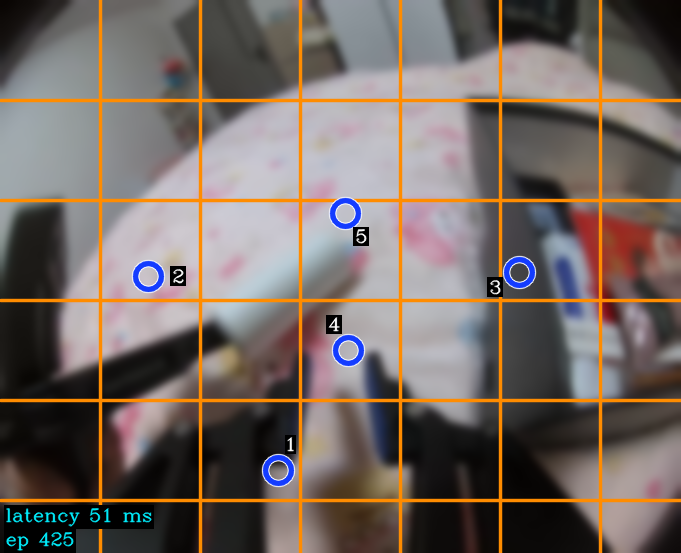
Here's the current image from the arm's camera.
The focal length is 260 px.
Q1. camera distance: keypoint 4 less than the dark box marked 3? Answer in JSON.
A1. {"value": false}

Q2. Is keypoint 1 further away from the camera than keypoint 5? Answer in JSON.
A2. {"value": false}

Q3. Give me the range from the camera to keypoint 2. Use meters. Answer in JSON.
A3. {"value_m": 0.307}

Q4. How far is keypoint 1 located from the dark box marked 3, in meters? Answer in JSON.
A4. {"value_m": 0.160}

